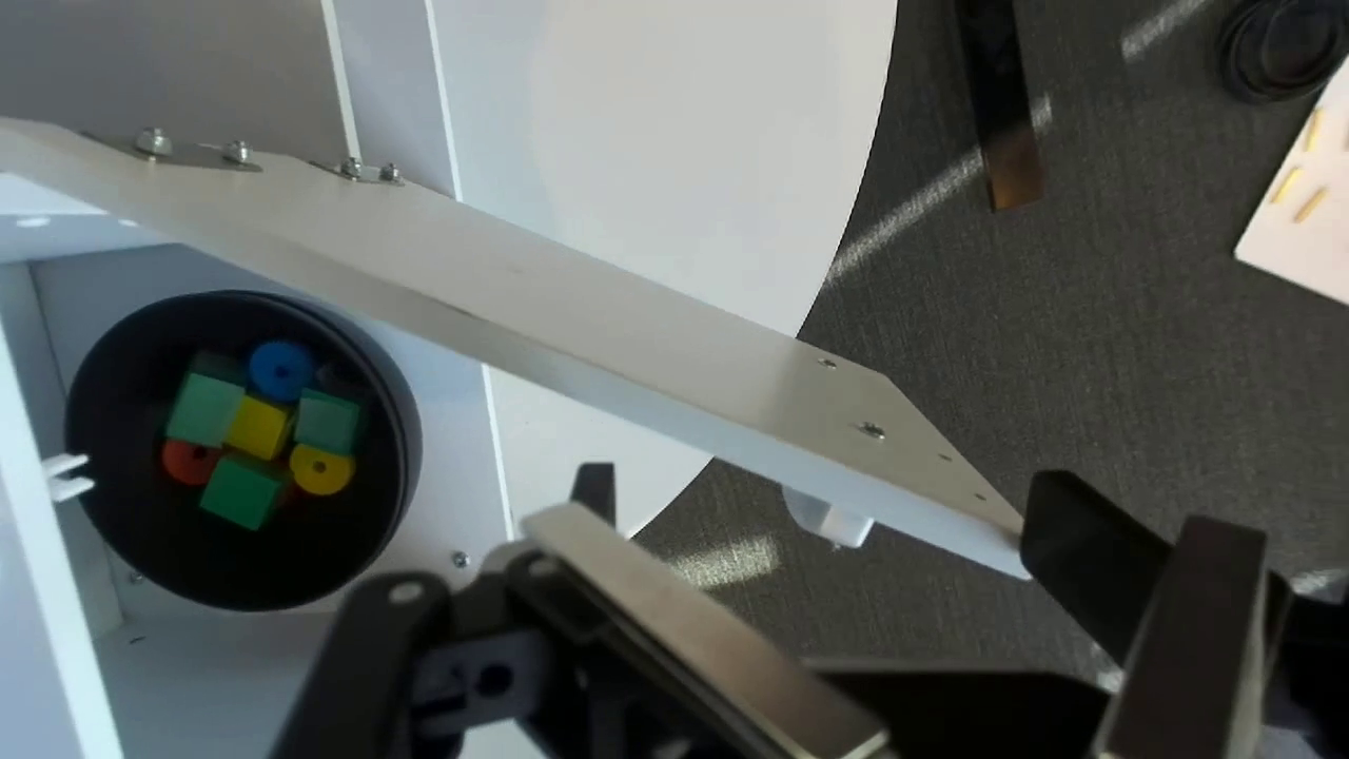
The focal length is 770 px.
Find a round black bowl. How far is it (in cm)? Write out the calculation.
Pixel: (254, 573)
Opposite edges: (243, 290), (243, 611)
Span in the image = 611 - 290 = 321 px
Real span ~ 17.2 cm
Distance from the camera = focal length * real span / span in the image = 770 * 17.2 / 321 = 41.3 cm
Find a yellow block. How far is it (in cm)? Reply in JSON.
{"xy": [258, 425], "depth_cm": 43.1}
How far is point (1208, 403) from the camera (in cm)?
122.5
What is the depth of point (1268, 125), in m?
1.127
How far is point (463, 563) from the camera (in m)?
0.484
